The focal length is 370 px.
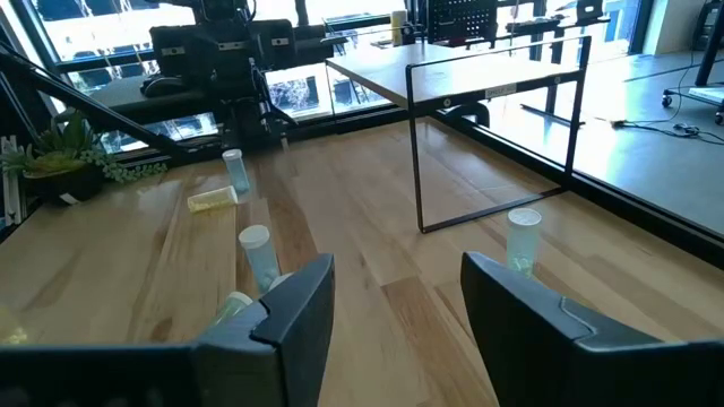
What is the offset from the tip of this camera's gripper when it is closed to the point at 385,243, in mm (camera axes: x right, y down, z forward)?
(6, 25, 294)

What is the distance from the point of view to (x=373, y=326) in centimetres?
30.3

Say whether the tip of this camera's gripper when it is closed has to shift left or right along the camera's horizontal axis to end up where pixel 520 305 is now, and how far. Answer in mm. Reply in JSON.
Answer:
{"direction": "right", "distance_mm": 20}

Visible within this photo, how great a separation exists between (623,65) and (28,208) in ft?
17.937

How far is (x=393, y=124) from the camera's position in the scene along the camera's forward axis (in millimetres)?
763

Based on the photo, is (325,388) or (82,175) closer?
(325,388)

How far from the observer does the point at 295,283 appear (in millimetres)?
82

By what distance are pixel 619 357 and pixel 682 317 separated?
1.030 ft

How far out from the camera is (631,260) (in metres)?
0.336

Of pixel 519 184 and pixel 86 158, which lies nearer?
pixel 519 184

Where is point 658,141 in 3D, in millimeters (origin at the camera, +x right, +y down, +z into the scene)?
(2002, -429, 2510)

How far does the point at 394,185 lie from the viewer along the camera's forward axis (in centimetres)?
52.1

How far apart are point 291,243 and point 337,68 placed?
0.323 m

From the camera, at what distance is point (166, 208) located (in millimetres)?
538

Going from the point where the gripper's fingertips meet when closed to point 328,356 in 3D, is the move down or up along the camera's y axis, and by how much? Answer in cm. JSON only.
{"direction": "down", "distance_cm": 10.0}

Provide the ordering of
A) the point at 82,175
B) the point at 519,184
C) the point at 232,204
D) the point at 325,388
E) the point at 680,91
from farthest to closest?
the point at 680,91 > the point at 82,175 > the point at 232,204 > the point at 519,184 > the point at 325,388

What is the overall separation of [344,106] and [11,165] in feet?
1.921

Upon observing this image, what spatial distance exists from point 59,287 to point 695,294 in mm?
613

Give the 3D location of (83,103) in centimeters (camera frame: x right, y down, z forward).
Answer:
(-47.9, -16.7, 60.4)

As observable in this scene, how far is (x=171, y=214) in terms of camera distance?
0.519 m

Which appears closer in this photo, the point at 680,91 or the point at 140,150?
the point at 140,150

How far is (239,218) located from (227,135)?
291 millimetres

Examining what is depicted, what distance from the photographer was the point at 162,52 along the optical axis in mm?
490

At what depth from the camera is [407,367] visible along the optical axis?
26.7 cm

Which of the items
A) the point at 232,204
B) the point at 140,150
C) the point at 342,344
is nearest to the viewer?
the point at 342,344

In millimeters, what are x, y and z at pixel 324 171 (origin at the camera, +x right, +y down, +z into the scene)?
(-74, -52, 591)

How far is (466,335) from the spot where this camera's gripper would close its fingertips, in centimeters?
20.6
